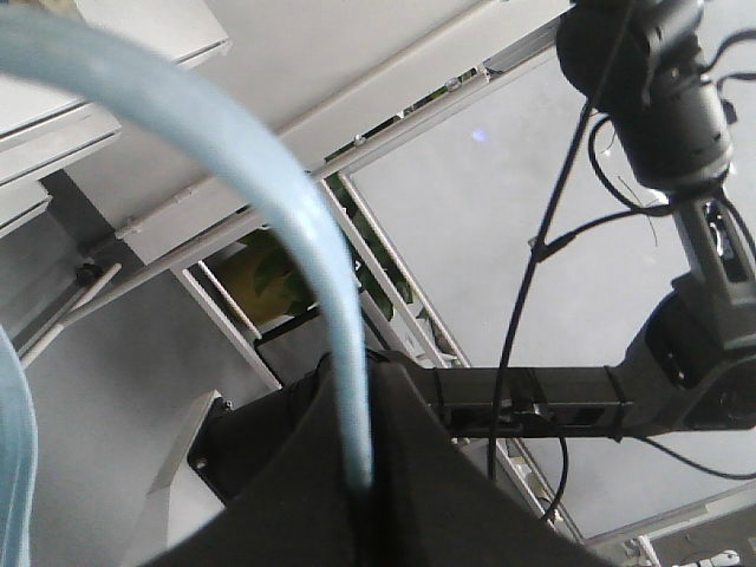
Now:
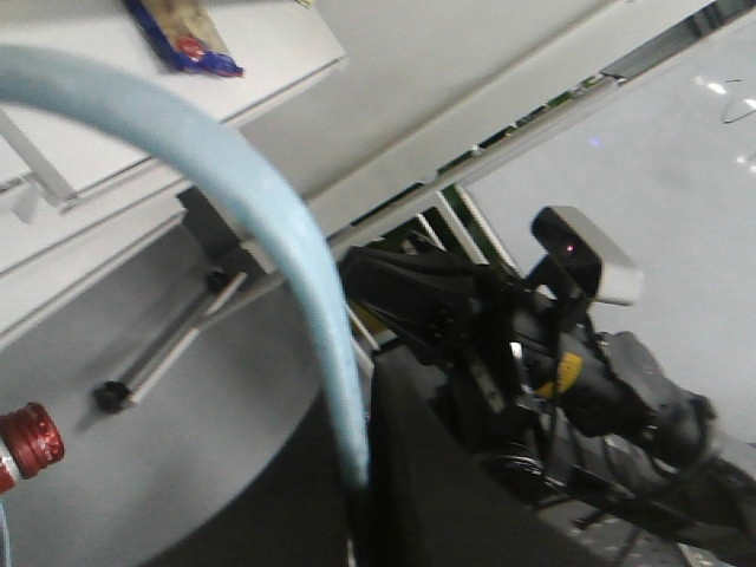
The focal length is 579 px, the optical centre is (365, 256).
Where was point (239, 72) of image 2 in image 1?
hidden
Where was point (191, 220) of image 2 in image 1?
[59, 208]
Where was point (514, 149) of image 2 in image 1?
[397, 138]
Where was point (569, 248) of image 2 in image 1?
moved
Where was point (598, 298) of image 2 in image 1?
moved
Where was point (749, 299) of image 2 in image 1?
[606, 282]
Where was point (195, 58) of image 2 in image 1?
hidden
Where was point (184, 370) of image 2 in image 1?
[50, 370]
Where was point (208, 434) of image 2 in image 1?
[79, 437]
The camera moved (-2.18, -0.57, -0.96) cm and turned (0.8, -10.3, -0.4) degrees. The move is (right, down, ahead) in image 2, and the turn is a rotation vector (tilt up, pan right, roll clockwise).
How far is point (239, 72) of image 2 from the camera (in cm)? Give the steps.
Match in image 1: hidden, so can't triangulate
Depth by eye ≈ 70.9 cm
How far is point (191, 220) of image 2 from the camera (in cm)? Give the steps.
Match in image 1: (59, 208)
Lens distortion: small
Corrected for the turn = (59, 208) rotated by (-0.8, 10.3, 0.4) degrees = (182, 218)
Parallax in x = 182 − 191 = -9 px, too small to triangulate
Depth by eye ≈ 162.0 cm
